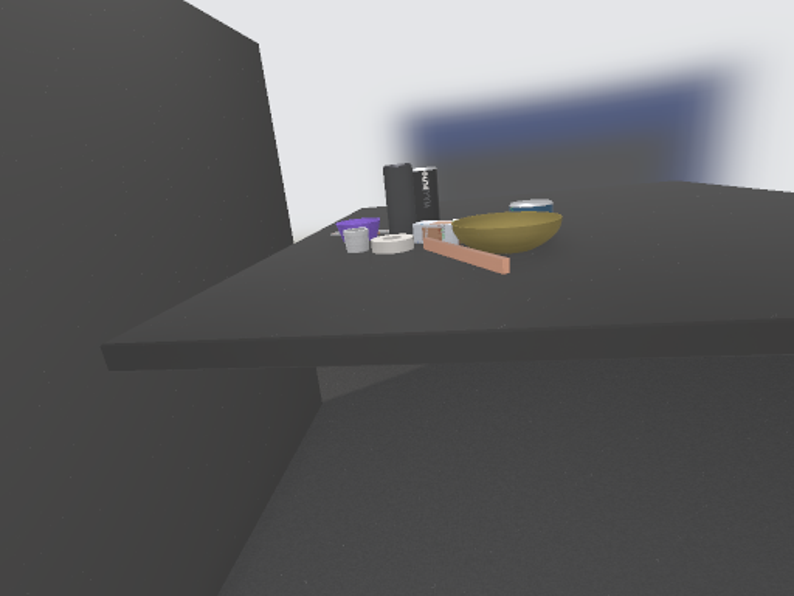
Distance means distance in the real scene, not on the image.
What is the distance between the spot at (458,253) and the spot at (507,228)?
Around 7.4 centimetres
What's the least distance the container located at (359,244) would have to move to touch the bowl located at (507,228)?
Around 14.8 centimetres
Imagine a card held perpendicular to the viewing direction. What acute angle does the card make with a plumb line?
Around 18°
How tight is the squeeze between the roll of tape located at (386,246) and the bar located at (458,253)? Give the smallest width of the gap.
Around 2.0 centimetres
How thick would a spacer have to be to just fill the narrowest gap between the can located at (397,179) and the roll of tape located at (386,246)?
Around 4.1 centimetres
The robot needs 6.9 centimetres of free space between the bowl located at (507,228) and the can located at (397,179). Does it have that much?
Yep
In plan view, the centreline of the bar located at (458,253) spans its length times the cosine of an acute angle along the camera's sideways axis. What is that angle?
Around 67°
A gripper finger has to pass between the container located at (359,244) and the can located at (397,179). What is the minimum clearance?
Around 6.9 centimetres
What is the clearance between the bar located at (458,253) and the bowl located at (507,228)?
Around 1.1 centimetres
